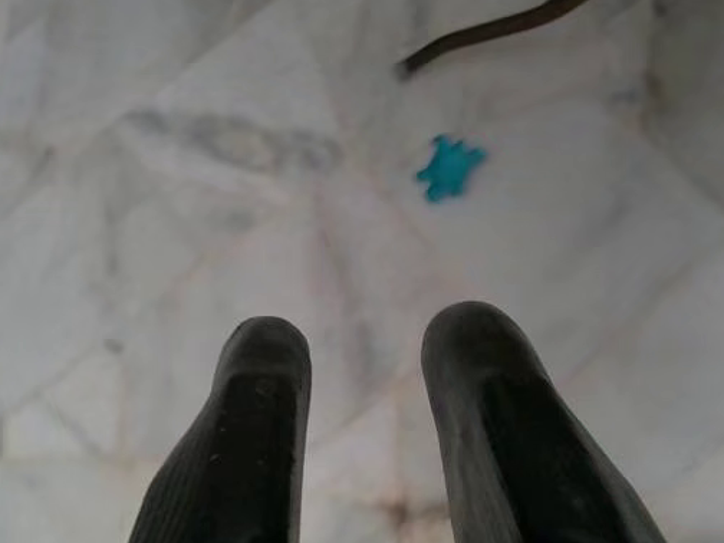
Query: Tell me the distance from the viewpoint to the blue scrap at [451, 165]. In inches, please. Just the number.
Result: 30.8
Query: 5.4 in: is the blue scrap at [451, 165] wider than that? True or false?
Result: false
